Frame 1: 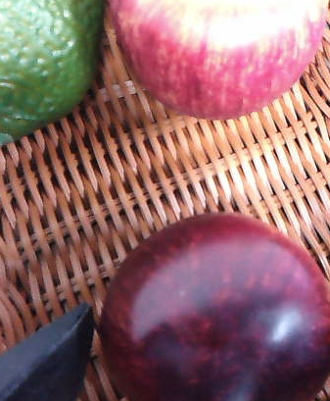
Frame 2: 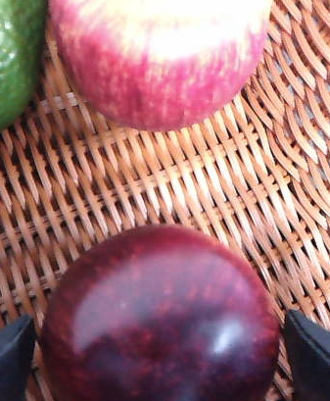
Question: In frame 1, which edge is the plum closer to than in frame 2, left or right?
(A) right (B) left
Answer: A

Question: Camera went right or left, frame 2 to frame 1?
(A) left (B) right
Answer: A

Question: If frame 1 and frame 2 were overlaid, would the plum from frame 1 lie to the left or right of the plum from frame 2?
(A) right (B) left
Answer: A

